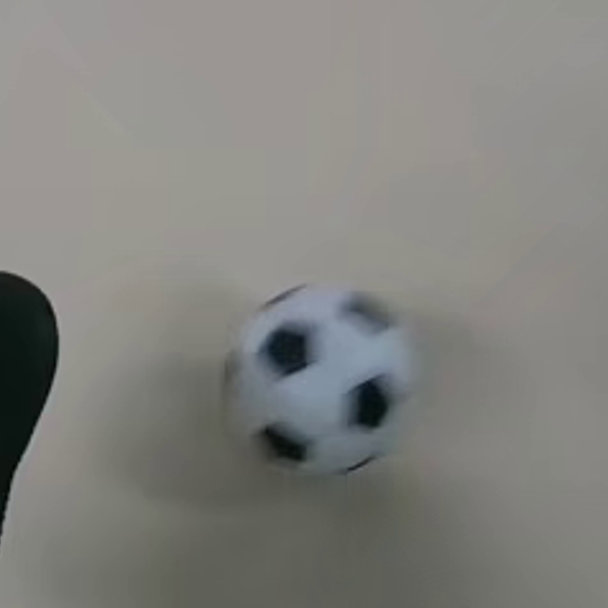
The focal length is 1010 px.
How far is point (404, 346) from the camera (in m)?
0.12
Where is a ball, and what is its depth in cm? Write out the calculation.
Location: (323, 379)
Edges: (284, 466), (354, 290)
Apparent size = sqrt((354 - 284)^2 + (466 - 290)^2) = 189 px
True size ≈ 2.3 cm
Depth = focal length * true size / apparent size = 1010 * 2.3 / 189 = 12.3 cm
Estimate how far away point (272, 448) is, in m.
0.12
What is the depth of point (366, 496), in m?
0.12
